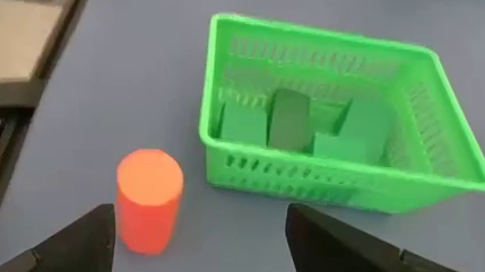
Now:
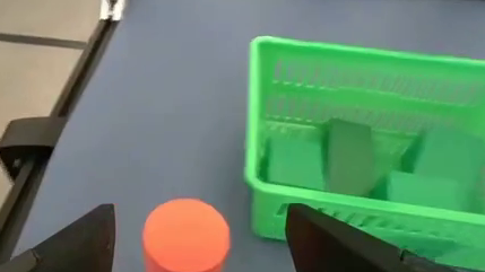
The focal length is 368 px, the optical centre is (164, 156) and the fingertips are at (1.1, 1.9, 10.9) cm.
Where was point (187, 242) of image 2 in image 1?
[150, 182]
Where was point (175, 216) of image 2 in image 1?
[141, 163]
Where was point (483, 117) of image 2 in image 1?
[397, 92]
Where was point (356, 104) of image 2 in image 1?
[298, 76]
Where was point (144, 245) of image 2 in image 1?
[117, 184]
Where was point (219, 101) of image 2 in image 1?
[183, 67]
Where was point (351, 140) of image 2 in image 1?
[290, 106]
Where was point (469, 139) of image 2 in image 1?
[385, 109]
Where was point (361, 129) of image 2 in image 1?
[300, 97]
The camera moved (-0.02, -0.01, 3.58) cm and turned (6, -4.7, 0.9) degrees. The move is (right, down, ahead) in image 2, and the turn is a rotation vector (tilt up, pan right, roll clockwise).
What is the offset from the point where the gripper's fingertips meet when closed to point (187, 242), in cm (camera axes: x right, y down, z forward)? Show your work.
Same point in image 1: (150, 182)
Lens distortion: small
Without the rotation = (150, 182) rotated by (-6, 4.7, -0.9) degrees = (181, 221)
Parallax in y = 221 - 242 = -21 px
Pixels from centre = 221 - 156 = 65 px
Depth = (focal length · move down - pixels from centre · move ahead) / parallax = (368 · (-0.01) - 65 · 3.58) / (-21) = (-3.68 - 232.7) / (-21) = -236.38 / (-21) = 11.3 cm
Right of the camera = (x - centre x) · depth / focal length = (187 - 164) · 11.3 / 368 = 0.7 cm
Down from the camera = (y - centre y) · depth / focal length = (242 - 156) · 11.3 / 368 = 2.6 cm
Offset = (right, down, depth) - fingertips = (0.7, 2.6, 11.3) - (1.1, 1.9, 10.9) = (-0.4, 0.7, 0.4) cm
Between the fingers? yes
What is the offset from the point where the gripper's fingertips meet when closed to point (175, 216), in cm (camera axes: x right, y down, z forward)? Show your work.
Same point in image 1: (141, 163)
Lens distortion: small
Without the rotation = (141, 163) rotated by (-6, 4.7, -0.9) degrees = (172, 202)
Parallax in y = 202 - 216 = -14 px
Pixels from centre = 202 - 156 = 46 px
Depth = (focal length · move down - pixels from centre · move ahead) / parallax = (368 · (-0.01) - 46 · 3.58) / (-14) = (-3.68 - 164.68) / (-14) = -168.36 / (-14) = 12.0 cm
Right of the camera = (x - centre x) · depth / focal length = (175 - 164) · 12.0 / 368 = 0.4 cm
Down from the camera = (y - centre y) · depth / focal length = (216 - 156) · 12.0 / 368 = 2.0 cm
Offset = (right, down, depth) - fingertips = (0.4, 2.0, 12.0) - (1.1, 1.9, 10.9) = (-0.7, 0.1, 1.1) cm
Between the fingers? maybe
